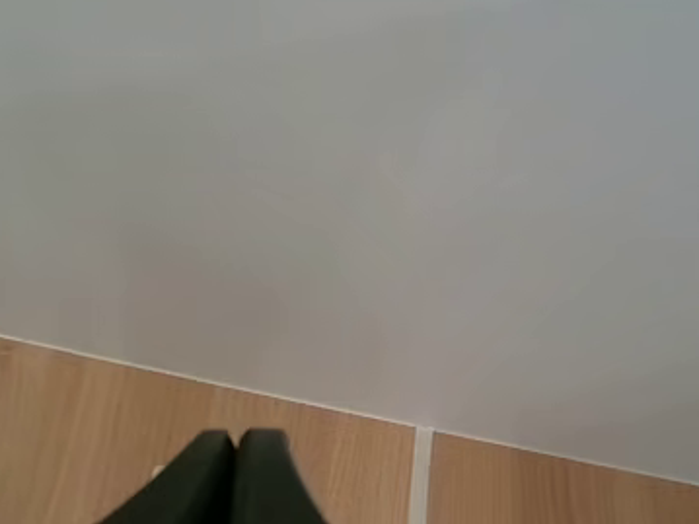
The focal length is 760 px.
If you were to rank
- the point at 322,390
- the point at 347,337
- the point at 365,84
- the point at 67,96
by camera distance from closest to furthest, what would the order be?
1. the point at 365,84
2. the point at 67,96
3. the point at 347,337
4. the point at 322,390

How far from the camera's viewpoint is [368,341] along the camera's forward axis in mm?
397

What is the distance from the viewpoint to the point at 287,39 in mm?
207

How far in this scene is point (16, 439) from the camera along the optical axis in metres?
0.44

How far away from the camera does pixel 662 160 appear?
0.769ft

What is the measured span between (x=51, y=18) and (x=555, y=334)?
0.26 meters

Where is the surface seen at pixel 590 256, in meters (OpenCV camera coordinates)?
(0.092, -0.002, 0.290)

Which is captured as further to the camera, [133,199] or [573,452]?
[573,452]

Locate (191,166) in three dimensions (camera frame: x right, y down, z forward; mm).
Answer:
(-57, -35, 271)

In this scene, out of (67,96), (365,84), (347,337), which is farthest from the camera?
(347,337)

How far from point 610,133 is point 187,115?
0.13 m

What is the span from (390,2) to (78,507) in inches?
14.23

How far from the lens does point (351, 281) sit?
1.103 feet

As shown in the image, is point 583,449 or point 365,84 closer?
point 365,84

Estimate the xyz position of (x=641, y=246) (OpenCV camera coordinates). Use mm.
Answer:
(107, -6, 280)

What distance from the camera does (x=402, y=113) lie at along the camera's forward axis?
230 millimetres

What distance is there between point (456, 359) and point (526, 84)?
0.22 metres

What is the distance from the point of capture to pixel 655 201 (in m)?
0.25

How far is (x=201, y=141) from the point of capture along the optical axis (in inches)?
10.04

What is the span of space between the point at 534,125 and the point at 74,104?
148 millimetres

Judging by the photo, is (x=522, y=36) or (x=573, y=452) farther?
(x=573, y=452)

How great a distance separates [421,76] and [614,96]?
0.176 feet

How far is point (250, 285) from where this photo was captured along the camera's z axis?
355 mm
